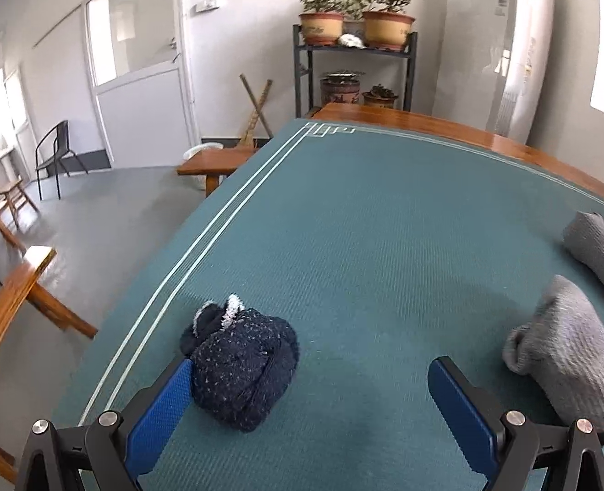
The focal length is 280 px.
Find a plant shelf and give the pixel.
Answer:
[354, 68]

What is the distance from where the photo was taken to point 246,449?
4.09 inches

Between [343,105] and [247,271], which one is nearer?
[247,271]

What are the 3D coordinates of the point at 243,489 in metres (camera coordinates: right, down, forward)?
(-0.028, 0.107, 0.088)

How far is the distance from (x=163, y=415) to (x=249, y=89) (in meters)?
1.67

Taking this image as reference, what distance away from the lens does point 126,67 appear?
175.3 centimetres

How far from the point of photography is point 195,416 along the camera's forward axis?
0.12 metres

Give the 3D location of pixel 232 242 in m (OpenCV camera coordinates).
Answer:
(-0.056, -0.003, 0.220)

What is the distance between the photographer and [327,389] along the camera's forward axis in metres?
0.13

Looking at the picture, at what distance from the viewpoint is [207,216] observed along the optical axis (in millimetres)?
251

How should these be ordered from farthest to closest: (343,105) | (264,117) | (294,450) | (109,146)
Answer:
(109,146) → (264,117) → (343,105) → (294,450)

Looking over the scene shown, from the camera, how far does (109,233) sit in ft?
4.97

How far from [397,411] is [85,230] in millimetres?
2171

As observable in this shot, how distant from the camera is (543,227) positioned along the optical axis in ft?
0.77

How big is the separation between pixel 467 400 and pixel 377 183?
9.90 inches

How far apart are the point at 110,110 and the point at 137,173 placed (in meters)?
0.72

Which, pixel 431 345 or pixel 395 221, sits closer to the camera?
pixel 431 345

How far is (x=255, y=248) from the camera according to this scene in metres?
0.21
